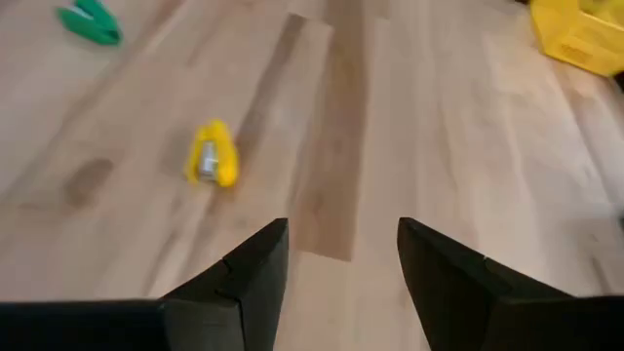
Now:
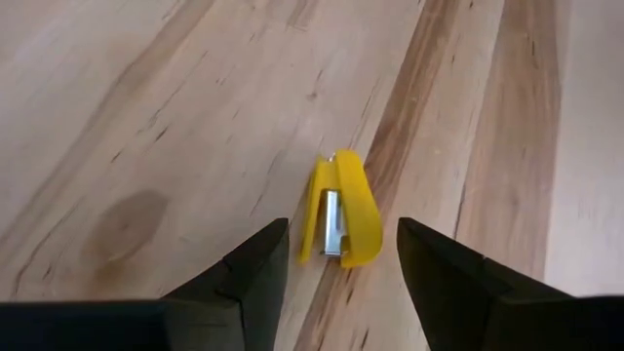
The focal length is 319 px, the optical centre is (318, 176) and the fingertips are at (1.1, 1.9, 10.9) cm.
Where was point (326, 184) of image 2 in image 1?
[204, 137]
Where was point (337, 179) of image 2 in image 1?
[212, 134]
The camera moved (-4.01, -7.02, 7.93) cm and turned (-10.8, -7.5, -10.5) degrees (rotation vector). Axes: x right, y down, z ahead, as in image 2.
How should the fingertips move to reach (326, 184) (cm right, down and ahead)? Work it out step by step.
Match in image 1: (204, 137)
Lens distortion: small
Corrected for the turn = (204, 137) rotated by (10.8, 7.5, 10.5) degrees = (259, 60)
Parallax in y = 60 - 184 = -124 px
Pixels from centre = 60 - 176 = -116 px
Depth = (focal length × move down - pixels from centre × move ahead) / parallax = (319 × (-7.02) - (-116) × 7.93) / (-124) = (-2239.38 - (-919.88)) / (-124) = -1319.5 / (-124) = 10.6 cm
Right of the camera = (x - centre x) × depth / focal length = (326 - 318) × 10.6 / 319 = 0.3 cm
Down from the camera = (y - centre y) × depth / focal length = (184 - 176) × 10.6 / 319 = 0.3 cm
From the fingertips = (right, down, depth) - fingertips = (0.3, 0.3, 10.6) - (1.1, 1.9, 10.9) = (-0.8, -1.6, -0.3) cm
Is that point where the fingertips would close? maybe
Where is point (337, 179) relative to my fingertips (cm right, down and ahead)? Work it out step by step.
Match in image 1: (212, 134)
Lens distortion: small
Corrected for the turn = (212, 134) rotated by (10.8, 7.5, 10.5) degrees = (268, 58)
Parallax in y = 58 - 179 = -121 px
Pixels from centre = 58 - 176 = -118 px
Depth = (focal length × move down - pixels from centre × move ahead) / parallax = (319 × (-7.02) - (-118) × 7.93) / (-121) = (-2239.38 - (-935.74)) / (-121) = -1303.64 / (-121) = 10.8 cm
Right of the camera = (x - centre x) × depth / focal length = (337 - 318) × 10.8 / 319 = 0.6 cm
Down from the camera = (y - centre y) × depth / focal length = (179 - 176) × 10.8 / 319 = 0.1 cm
From the fingertips = (right, down, depth) - fingertips = (0.6, 0.1, 10.8) - (1.1, 1.9, 10.9) = (-0.5, -1.8, -0.1) cm
Is that point where the fingertips would close? maybe
